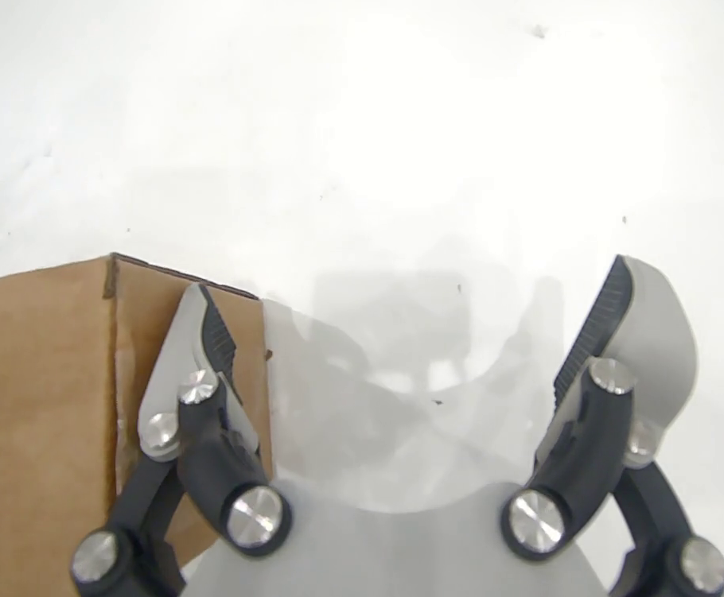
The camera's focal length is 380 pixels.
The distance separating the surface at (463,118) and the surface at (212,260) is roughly 0.14m.
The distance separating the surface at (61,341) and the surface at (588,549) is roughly 0.18m.
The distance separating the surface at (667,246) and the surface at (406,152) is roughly 0.12m.
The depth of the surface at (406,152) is 0.18m.
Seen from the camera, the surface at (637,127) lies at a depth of 0.16m.
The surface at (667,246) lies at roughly 0.15m from the camera.
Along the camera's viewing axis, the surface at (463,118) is 0.17m out.
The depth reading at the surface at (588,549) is 0.14m.
